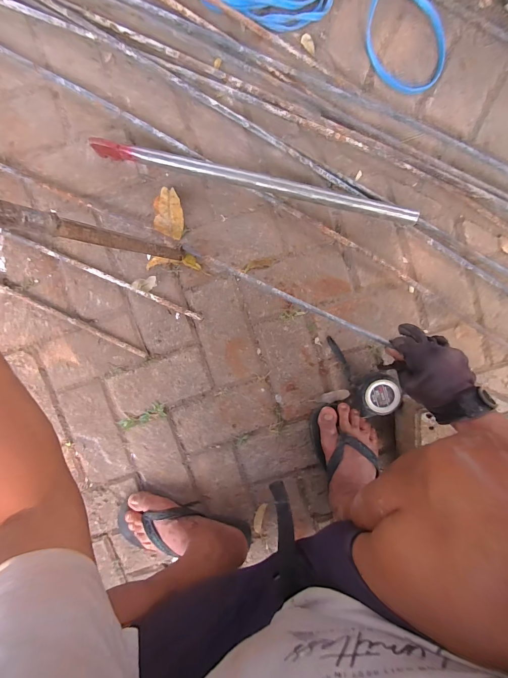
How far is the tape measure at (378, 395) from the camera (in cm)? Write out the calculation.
Edge pixels: (347, 401), (402, 401)
Physical size ~ 10.5 cm
Size in the image = 402 - 347 = 55 px
Focal length ~ 290 px
Distance from the camera = focal length * physical size / size in the image = 290 * 10.5 / 55 = 55.4 cm
